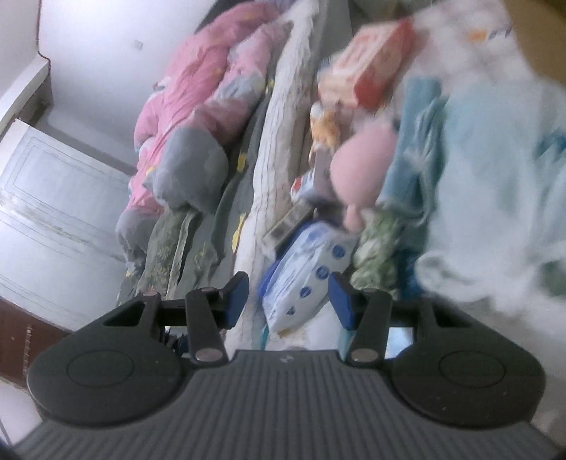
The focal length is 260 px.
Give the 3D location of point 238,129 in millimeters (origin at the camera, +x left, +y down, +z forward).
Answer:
(126, -225, 632)

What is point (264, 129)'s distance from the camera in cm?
53.7

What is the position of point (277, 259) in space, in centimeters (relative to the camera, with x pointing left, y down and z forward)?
(1.4, 5.1, 33.0)

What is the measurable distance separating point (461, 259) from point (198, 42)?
5.129 feet

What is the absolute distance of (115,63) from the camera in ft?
6.617

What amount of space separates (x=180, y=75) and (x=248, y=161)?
1062mm

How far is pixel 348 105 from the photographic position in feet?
1.165

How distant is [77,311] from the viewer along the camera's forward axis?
5.642ft

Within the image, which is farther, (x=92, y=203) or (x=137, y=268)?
(x=92, y=203)

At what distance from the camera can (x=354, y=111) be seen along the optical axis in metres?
0.352

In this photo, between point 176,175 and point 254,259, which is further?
point 176,175

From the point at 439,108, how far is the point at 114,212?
2.789 metres

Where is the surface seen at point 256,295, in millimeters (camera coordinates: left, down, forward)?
(39, 97, 323)

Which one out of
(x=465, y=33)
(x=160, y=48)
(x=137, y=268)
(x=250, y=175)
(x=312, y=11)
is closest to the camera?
(x=465, y=33)

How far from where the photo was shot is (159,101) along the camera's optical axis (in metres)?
1.361

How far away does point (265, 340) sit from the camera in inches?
11.58

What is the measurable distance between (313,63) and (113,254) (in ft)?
8.072

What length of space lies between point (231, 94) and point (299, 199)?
0.475 metres

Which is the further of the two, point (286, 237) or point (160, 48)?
point (160, 48)

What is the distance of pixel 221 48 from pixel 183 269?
114.3cm

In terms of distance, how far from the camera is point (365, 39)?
374 mm

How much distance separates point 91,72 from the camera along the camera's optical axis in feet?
6.827

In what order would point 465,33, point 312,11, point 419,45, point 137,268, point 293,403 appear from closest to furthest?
1. point 293,403
2. point 465,33
3. point 419,45
4. point 312,11
5. point 137,268
